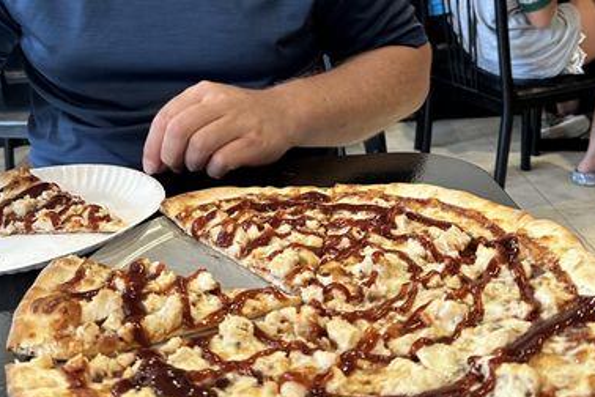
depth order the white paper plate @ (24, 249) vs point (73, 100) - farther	point (73, 100)
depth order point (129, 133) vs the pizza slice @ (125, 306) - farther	point (129, 133)
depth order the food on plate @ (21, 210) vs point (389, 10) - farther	point (389, 10)
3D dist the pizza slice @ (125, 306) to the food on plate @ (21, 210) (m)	0.20
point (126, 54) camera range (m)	1.28
